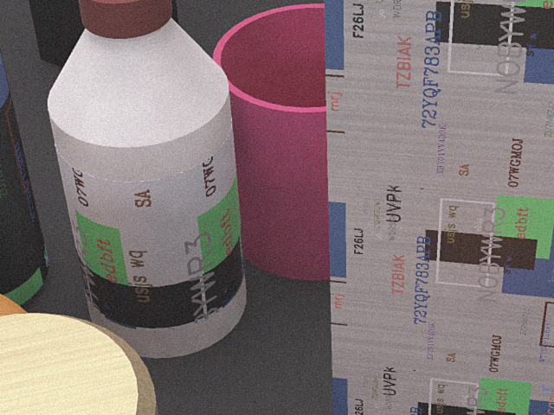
> From where the camera stands, is the spot at (207,145) or the spot at (393,400) closer? Answer in a sentence.
The spot at (393,400) is closer to the camera.
> What's the depth to the bottle at pixel (150,179)? Answer in a sentence.
I'd say 0.404 meters.
> What's the additional depth of the spot at (280,115) compared with the spot at (528,261)? Tell me briefly.
Just about 0.129 meters.
> Figure out whether the spot at (209,159) or the spot at (241,77) is nearer the camera. Tell me briefly.
The spot at (209,159), it seems.
> How far are the bottle at pixel (150,179) and the spot at (280,115) from each other? Answer in a sentence.
I'd say 0.061 meters.
> I want to know how far the spot at (466,226) is from the camera. Tell me briefly.
Close to 0.306 meters.
> Quick check: how far is the spot at (207,145) from the spot at (209,159)? Tell me briefly.
0.006 meters
> how far between the spot at (241,77) and the spot at (528,261)
Answer in a sentence.
It's about 0.213 meters.
